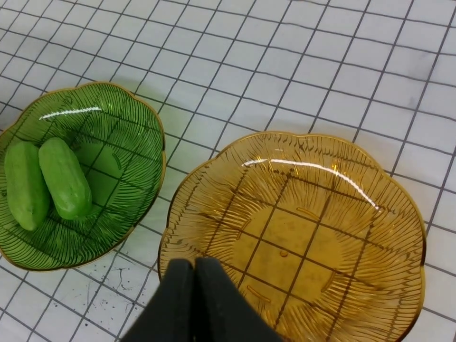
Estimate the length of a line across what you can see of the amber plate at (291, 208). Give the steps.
Physical size ≈ 24.2 cm
Edges: (167, 227), (425, 247)
Size in the image = √((425 − 167)² + (247 − 227)²) = 259 px
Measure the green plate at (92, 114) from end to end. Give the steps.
Physical size ≈ 24.5 cm
Edges: (1, 251), (142, 101)
Size in the image = √((142 − 1)² + (251 − 101)²) = 206 px
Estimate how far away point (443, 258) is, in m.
0.406
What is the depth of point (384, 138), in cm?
46.8
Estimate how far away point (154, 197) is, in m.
0.470
